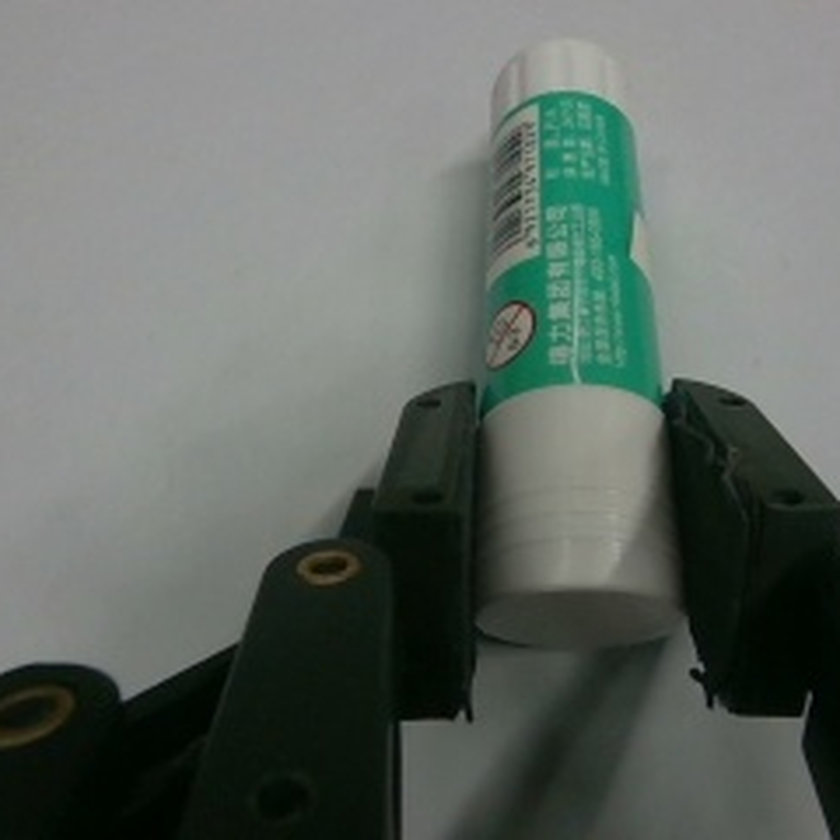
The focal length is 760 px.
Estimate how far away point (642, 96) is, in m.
0.160
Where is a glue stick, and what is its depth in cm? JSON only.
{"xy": [575, 537], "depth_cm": 7.4}
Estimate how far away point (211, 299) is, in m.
0.130
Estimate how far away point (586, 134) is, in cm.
10.2
